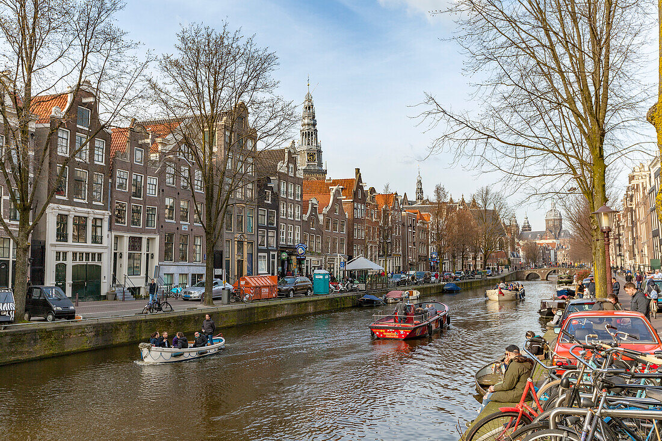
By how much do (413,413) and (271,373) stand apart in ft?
23.2

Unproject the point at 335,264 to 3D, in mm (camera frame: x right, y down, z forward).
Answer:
(623, 6063, 72438)

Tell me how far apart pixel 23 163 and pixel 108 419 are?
14574mm

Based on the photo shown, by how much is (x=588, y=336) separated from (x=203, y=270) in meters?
45.9

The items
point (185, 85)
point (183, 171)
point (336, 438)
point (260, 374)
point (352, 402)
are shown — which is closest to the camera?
point (336, 438)

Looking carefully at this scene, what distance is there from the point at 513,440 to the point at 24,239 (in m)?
23.8

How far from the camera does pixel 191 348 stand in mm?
22016

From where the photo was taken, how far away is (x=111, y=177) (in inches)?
1676

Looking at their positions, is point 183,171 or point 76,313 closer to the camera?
point 76,313

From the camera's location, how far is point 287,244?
6144 centimetres

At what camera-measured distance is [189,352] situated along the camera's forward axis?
21.9 meters

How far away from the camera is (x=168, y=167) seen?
48.6 meters

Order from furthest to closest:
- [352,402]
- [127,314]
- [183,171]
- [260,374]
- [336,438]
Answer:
[183,171], [127,314], [260,374], [352,402], [336,438]

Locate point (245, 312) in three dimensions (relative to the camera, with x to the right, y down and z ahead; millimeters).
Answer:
(-5582, 6036, 34406)

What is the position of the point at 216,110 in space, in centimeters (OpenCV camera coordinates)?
(-756, -727, 3462)

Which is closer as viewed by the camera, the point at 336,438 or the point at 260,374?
the point at 336,438

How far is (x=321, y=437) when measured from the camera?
1232cm

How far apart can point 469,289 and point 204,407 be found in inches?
2732

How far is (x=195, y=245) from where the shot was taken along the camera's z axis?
2000 inches

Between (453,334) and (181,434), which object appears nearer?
(181,434)

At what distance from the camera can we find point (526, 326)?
32.4m

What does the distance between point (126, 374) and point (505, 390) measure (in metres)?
14.7

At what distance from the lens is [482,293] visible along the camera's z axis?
234 ft
